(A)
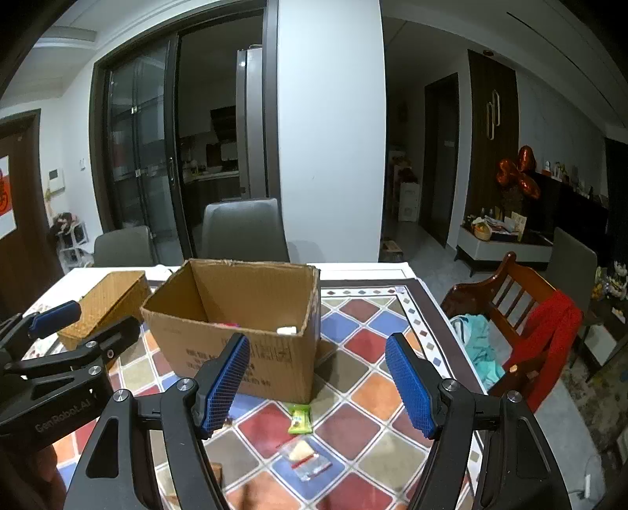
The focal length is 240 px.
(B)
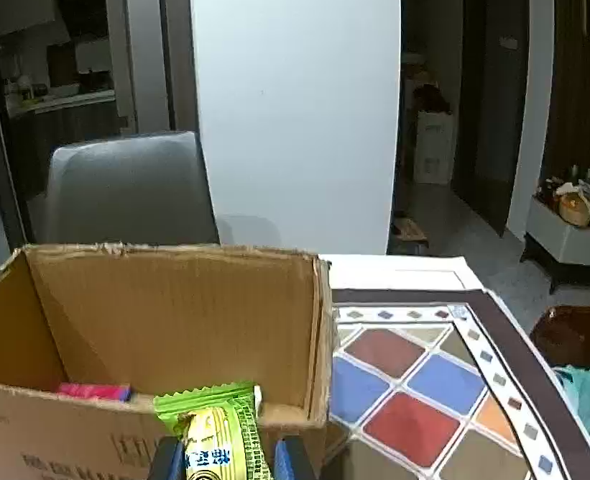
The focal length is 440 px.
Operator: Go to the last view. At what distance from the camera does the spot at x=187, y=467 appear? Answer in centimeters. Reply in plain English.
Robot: Estimated at 10 cm.
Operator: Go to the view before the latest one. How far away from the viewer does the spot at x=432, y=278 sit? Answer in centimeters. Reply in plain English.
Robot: Approximately 202 cm.
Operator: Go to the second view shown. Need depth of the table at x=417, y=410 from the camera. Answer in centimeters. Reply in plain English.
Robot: Approximately 37 cm.
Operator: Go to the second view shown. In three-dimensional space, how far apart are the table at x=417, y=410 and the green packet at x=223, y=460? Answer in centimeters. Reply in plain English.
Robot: roughly 31 cm
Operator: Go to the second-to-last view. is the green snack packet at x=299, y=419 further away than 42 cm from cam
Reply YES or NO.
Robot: NO
